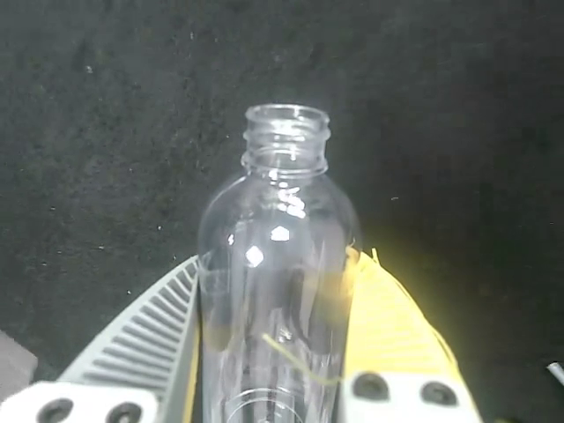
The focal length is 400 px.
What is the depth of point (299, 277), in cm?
10.6
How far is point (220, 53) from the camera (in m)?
0.165
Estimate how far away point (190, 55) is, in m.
0.166
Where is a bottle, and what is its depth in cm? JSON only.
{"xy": [298, 281], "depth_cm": 10.6}
